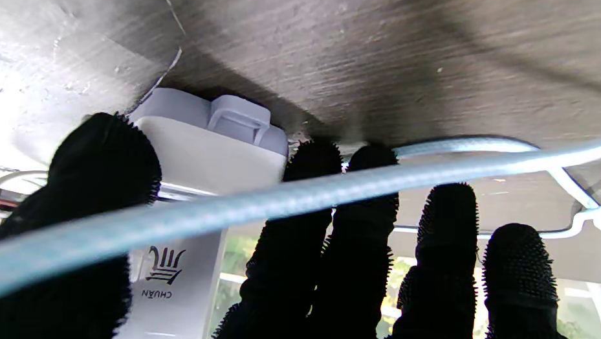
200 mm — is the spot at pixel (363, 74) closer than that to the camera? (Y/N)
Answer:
Y.
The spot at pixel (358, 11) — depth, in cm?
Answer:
6.5 cm.
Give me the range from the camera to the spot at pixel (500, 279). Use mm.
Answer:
104 mm.
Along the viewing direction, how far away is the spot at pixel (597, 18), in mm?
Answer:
53 mm.
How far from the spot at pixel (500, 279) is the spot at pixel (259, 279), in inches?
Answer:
2.9 in.
